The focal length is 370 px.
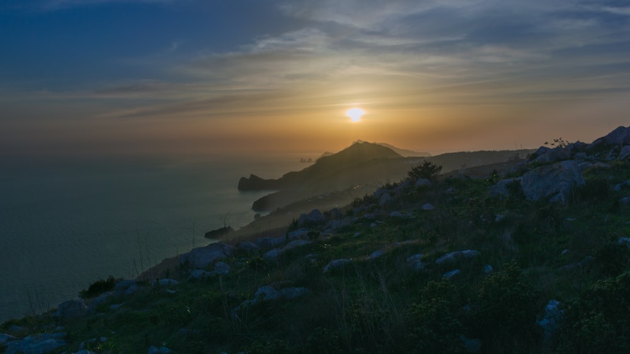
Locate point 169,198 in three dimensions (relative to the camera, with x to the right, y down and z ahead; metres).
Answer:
(-21.02, 3.10, 54.00)

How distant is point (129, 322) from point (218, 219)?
106 feet

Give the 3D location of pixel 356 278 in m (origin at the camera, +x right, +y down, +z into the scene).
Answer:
(0.84, 2.05, 7.52)

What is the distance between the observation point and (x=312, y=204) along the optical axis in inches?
1325

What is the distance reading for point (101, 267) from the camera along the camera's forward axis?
20.8 metres

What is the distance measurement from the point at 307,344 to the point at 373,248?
5108 millimetres

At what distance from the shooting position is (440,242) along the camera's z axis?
8.59 metres

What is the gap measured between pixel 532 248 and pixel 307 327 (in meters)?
4.93

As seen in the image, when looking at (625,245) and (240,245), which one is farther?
(240,245)

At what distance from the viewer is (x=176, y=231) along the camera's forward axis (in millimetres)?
31844

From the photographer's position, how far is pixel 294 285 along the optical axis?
7.43 m

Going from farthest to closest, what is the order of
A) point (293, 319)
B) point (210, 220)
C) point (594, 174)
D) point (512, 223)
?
point (210, 220), point (594, 174), point (512, 223), point (293, 319)

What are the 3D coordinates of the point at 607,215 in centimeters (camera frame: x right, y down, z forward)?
(680, 89, 866)

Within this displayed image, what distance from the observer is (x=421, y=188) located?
16578mm

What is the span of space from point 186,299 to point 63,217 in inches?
1527

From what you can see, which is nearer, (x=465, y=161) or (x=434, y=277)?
(x=434, y=277)

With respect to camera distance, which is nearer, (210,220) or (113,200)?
(210,220)

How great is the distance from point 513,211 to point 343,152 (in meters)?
65.5

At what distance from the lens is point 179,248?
2570 cm

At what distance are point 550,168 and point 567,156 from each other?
7.39m

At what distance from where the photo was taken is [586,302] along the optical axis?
15.0 ft

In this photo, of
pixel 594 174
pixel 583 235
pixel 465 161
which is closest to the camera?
pixel 583 235

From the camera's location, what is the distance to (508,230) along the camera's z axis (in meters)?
8.43
